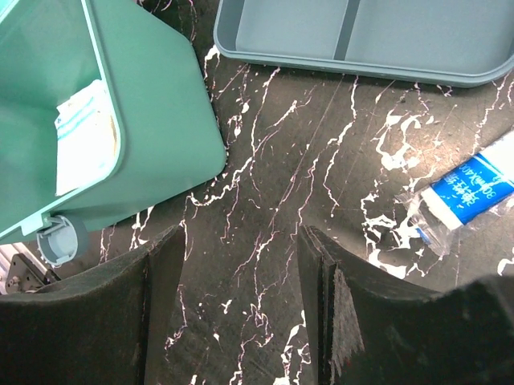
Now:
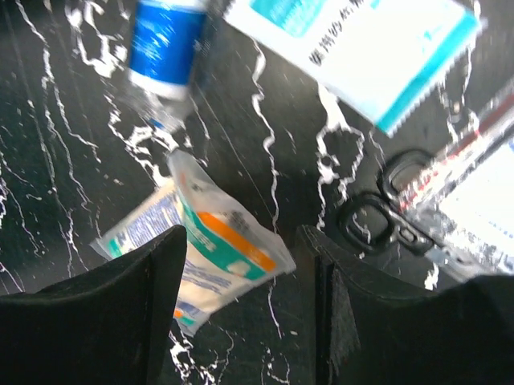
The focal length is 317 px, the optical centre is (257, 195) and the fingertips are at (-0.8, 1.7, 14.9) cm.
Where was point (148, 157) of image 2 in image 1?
[376, 240]
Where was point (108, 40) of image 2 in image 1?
[408, 148]
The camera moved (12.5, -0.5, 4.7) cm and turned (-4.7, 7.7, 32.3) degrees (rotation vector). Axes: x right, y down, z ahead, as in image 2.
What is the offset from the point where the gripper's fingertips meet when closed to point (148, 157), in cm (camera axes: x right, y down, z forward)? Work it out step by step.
In image 1: (376, 240)
Lens distortion: small
Without the rotation = (376, 240) rotated by (4.7, -7.7, -32.3) degrees = (330, 158)
Shift in x = 330 - 148 = 182 px
Pixels from centre = 330 - 257 = 73 px
Depth = (focal length · move right - pixels from centre · move ahead) / shift = (317 · 12.5 - 73 · 4.7) / 182 = (3962.5 - 343.1) / 182 = 3619.4 / 182 = 19.9 cm
Right of the camera = (x - centre x) · depth / focal length = (148 - 257) · 19.9 / 317 = -6.8 cm
Down from the camera = (y - centre y) · depth / focal length = (157 - 195) · 19.9 / 317 = -2.4 cm
From the fingertips = (right, down, depth) - fingertips = (-6.8, -2.4, 19.9) - (-0.8, 1.7, 14.9) = (-6.0, -4.1, 5.0) cm
Between the fingers? no
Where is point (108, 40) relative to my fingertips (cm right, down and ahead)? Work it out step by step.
In image 1: (408, 148)
Lens distortion: small
Without the rotation = (408, 148) rotated by (4.7, -7.7, -32.3) degrees = (310, 64)
Shift in x = 310 - 108 = 202 px
Pixels from centre = 310 - 257 = 53 px
Depth = (focal length · move right - pixels from centre · move ahead) / shift = (317 · 12.5 - 53 · 4.7) / 202 = (3962.5 - 249.1) / 202 = 3713.4 / 202 = 18.4 cm
Right of the camera ≈ -8.8 cm
Down from the camera ≈ -9.1 cm
From the fingertips = (right, down, depth) - fingertips = (-8.8, -9.1, 18.4) - (-0.8, 1.7, 14.9) = (-8.0, -10.8, 3.5) cm
Between the fingers? no
